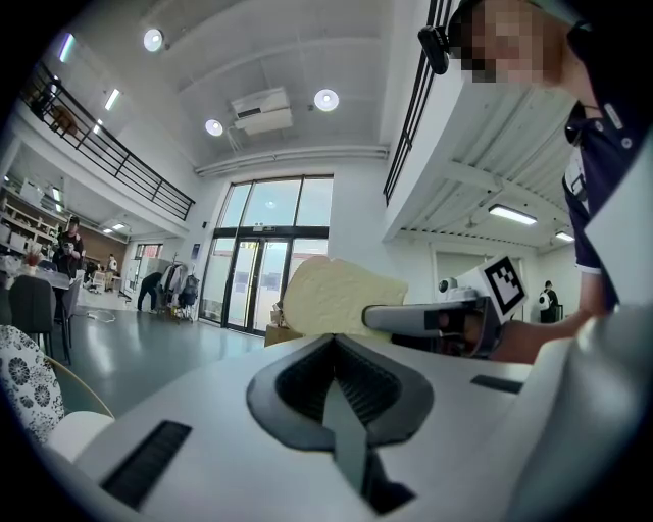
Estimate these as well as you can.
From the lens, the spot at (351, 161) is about 3.88 meters away.
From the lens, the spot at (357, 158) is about 3.82 meters away.
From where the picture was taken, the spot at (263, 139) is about 4.12 meters away.
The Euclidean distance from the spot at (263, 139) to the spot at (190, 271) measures 4.64 meters.
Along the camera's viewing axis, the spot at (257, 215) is 4.11 meters out.
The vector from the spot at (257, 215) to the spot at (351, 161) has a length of 3.08 meters.
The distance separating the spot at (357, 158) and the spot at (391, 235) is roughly 2.57 meters.
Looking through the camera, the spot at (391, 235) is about 2.88 meters away.
